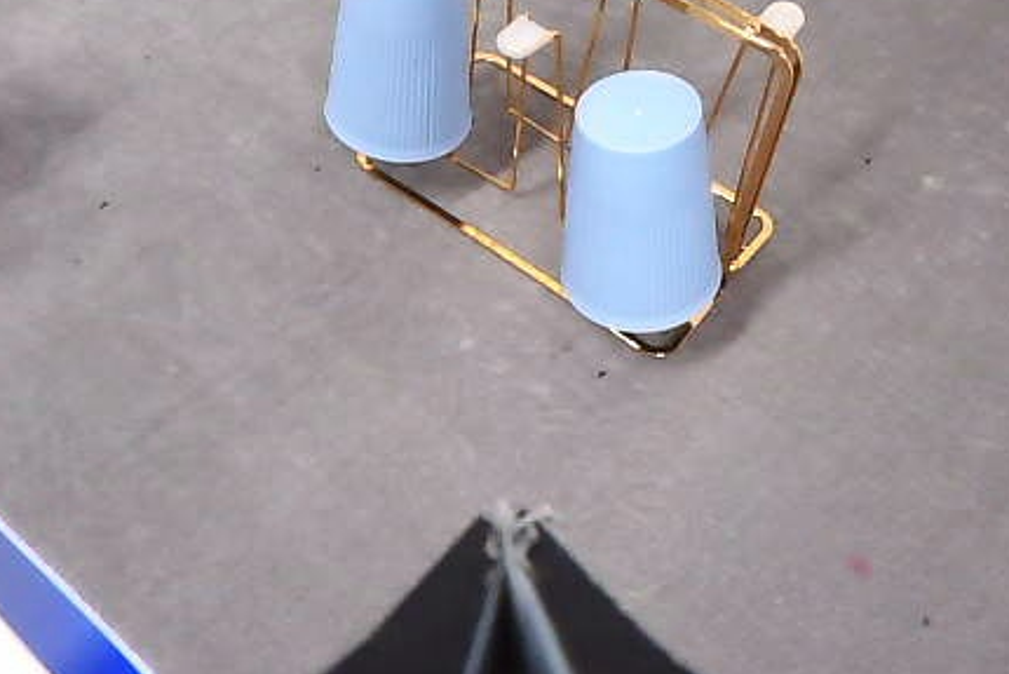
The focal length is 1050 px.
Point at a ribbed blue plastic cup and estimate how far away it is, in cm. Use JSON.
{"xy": [400, 81], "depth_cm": 51.9}
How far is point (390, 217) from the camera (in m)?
0.607
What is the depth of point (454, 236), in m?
0.603
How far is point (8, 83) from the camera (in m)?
0.646
